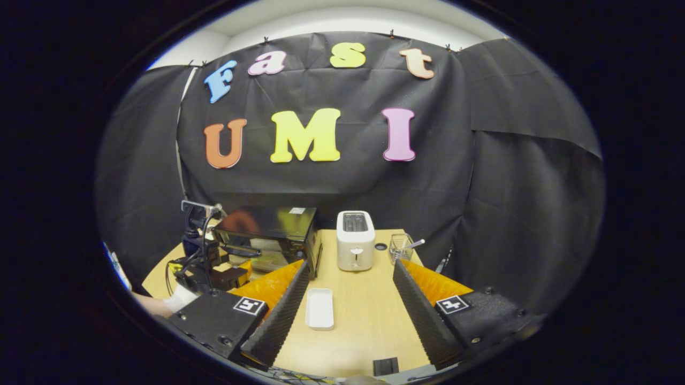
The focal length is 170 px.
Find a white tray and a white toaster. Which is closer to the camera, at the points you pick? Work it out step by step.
White tray: pixel (319, 295), depth ≈ 42.3 cm
White toaster: pixel (355, 230), depth ≈ 53.9 cm
Comparison: 42.3 < 53.9
Answer: white tray
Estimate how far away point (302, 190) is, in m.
0.84
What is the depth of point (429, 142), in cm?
75.1
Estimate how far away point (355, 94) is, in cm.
70.2
